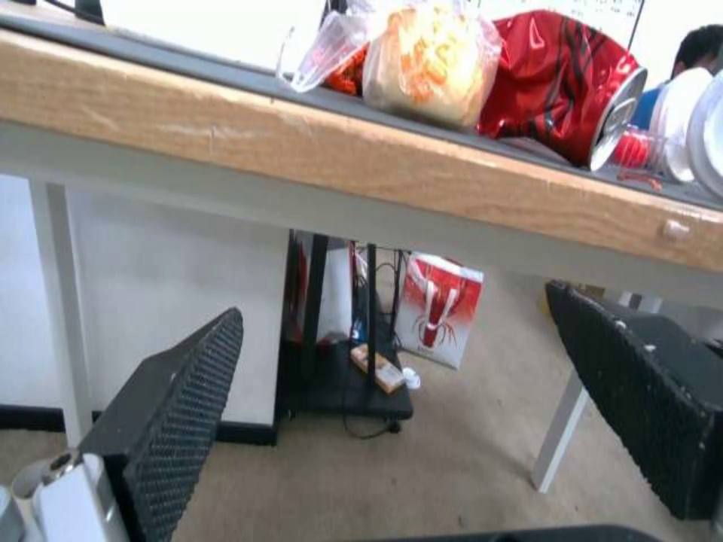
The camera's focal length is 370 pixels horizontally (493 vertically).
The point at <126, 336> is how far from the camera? Approx. 83.9 centimetres.
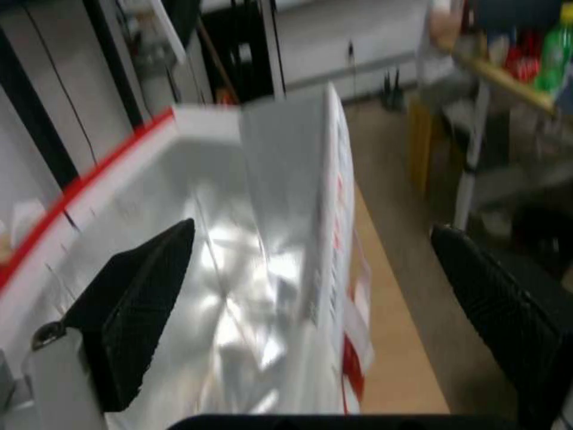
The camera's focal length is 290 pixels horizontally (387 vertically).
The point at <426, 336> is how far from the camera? Approx. 120.0 centimetres.
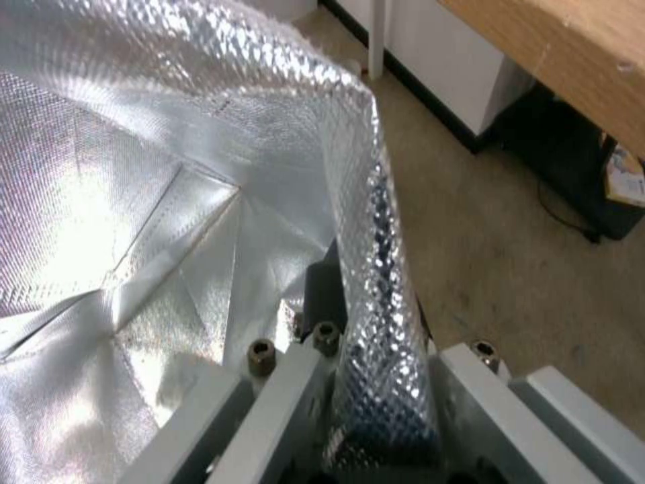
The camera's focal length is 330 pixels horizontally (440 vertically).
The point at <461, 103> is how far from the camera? Approx. 101.8 centimetres.
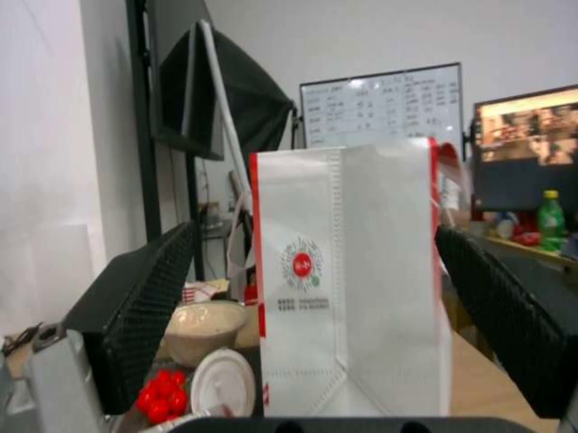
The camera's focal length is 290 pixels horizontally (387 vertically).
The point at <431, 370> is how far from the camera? Approx. 29.1 centimetres.
